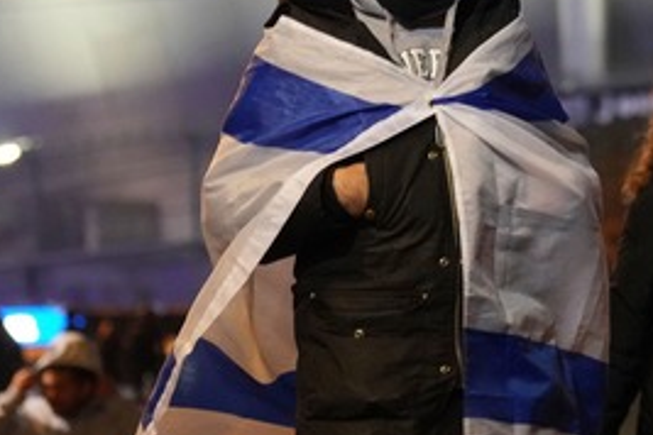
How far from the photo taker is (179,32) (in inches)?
1664

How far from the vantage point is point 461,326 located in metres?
5.24

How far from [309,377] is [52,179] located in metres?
36.6

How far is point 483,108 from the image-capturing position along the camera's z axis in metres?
5.36

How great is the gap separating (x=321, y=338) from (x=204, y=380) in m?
0.33

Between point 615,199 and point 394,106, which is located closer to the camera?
point 394,106

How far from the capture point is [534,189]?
5349 mm

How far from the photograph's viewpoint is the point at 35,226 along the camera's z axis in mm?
41564

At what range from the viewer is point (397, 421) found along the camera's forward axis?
205 inches

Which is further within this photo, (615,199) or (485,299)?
(615,199)

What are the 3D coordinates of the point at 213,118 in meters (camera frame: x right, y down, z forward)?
(-1.44, -1.27, 42.19)

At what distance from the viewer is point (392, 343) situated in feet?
17.2

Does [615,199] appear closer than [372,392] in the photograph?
No

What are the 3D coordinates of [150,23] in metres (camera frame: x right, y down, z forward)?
(-2.28, -2.51, 42.65)

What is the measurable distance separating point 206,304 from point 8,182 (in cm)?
3659

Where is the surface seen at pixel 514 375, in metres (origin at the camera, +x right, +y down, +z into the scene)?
(0.30, 0.25, 5.25)

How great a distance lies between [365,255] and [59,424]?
24.0 feet

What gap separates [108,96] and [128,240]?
2430 millimetres

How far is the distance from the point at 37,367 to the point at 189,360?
280 inches

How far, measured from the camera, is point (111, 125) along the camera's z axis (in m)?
41.9

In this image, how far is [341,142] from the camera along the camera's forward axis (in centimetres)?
534
